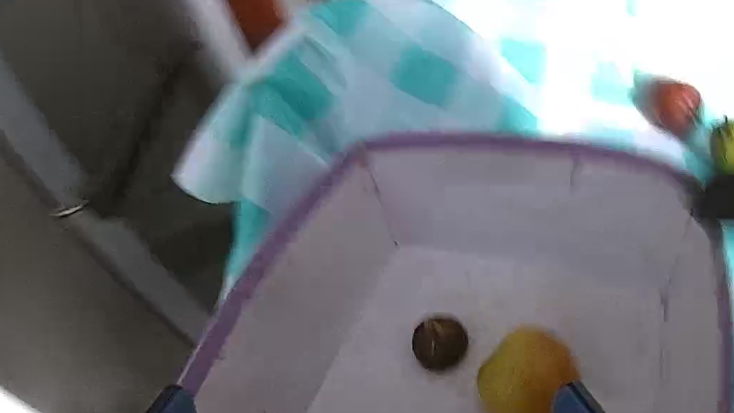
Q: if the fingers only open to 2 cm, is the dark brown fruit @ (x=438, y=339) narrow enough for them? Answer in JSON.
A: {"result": false}
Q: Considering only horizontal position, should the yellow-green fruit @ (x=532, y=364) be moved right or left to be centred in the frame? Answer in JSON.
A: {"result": "left"}
